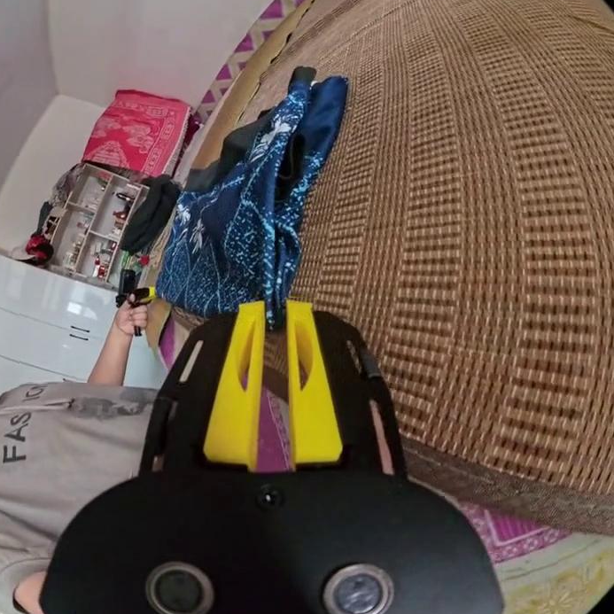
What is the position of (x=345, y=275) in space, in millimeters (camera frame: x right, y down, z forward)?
(34, -28, 219)

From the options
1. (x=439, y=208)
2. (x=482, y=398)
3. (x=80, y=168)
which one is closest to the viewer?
(x=482, y=398)

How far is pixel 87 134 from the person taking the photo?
2203 mm

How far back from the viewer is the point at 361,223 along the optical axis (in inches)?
8.57

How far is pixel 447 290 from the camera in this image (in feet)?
0.484

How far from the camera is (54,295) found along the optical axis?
1886mm

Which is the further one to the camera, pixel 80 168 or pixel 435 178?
pixel 80 168

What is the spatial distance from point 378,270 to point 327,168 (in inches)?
6.61

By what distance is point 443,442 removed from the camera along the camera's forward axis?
0.407 feet

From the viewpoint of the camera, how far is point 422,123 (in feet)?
0.599

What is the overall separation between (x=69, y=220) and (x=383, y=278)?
13.070 ft

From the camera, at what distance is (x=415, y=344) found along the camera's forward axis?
156 millimetres

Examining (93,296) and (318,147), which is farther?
(93,296)

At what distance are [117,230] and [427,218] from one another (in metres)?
3.663

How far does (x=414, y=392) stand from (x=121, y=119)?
12.820ft

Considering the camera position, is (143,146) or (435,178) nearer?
(435,178)

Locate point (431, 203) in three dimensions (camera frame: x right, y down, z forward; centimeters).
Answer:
(9.4, -7.6, 16.7)

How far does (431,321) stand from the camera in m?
0.152

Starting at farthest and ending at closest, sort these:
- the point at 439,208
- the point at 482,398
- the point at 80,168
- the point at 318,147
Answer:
the point at 80,168, the point at 318,147, the point at 439,208, the point at 482,398

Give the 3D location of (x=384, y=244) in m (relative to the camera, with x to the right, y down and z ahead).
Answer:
(0.063, -0.049, 0.193)

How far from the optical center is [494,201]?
131 millimetres

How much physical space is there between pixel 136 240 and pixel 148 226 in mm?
117

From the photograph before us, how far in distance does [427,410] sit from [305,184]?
0.264 metres
